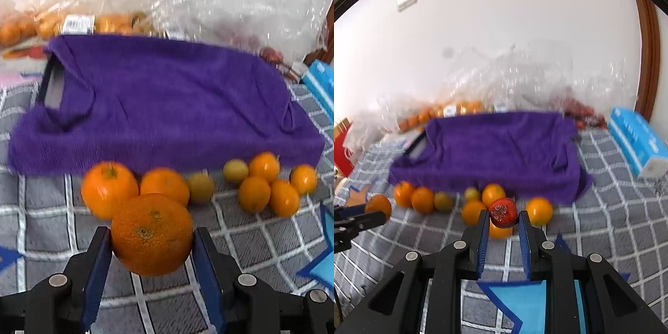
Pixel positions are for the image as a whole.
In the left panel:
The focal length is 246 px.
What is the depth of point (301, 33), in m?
0.405
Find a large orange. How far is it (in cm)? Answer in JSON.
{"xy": [151, 240], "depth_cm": 9.7}
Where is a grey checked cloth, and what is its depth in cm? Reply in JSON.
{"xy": [4, 133], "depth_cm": 21.1}
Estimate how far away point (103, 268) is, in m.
0.092
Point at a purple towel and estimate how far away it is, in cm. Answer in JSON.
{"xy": [164, 109], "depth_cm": 27.2}
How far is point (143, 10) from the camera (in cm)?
36.0
